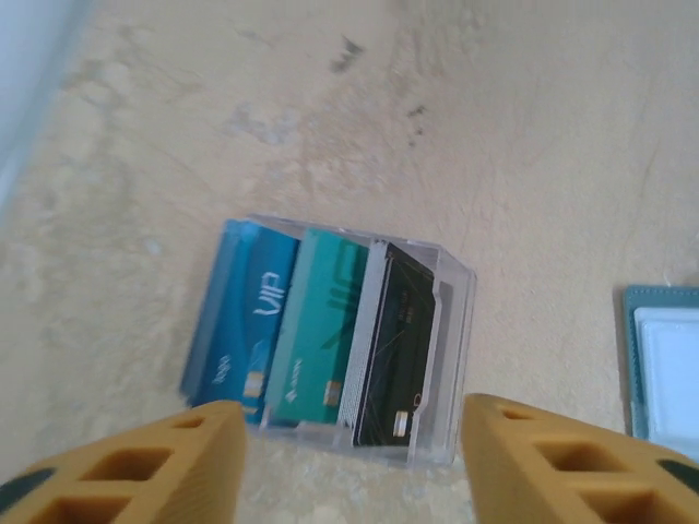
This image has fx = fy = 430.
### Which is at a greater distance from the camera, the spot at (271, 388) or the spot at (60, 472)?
The spot at (271, 388) is the farther one.

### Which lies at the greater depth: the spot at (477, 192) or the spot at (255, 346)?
That's the spot at (477, 192).

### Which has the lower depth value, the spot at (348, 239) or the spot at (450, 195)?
The spot at (348, 239).

